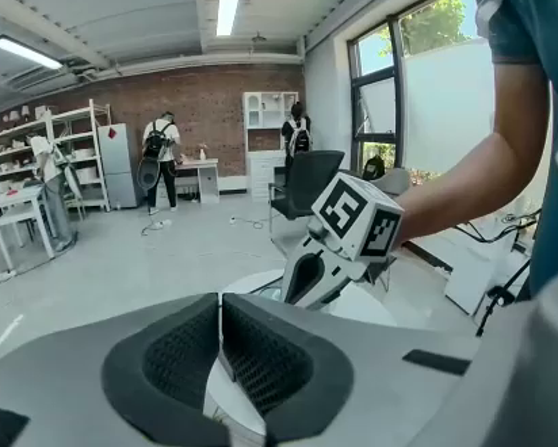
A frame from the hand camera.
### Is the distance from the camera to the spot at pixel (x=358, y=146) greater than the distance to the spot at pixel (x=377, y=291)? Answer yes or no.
yes

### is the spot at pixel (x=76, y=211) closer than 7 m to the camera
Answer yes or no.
yes

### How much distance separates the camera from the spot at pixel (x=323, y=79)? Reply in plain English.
Somewhere near 3.30 m.

